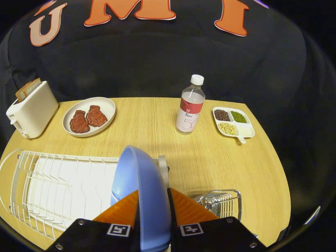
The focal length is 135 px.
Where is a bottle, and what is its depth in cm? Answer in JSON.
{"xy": [190, 104], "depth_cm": 28.8}
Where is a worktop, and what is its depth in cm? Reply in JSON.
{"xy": [142, 121], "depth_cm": 41.0}
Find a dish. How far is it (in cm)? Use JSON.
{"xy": [104, 105], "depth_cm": 44.8}
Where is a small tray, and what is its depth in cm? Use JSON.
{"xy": [234, 122], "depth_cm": 38.7}
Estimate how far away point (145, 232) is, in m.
0.067
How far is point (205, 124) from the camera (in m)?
0.405
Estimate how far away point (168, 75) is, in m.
0.504
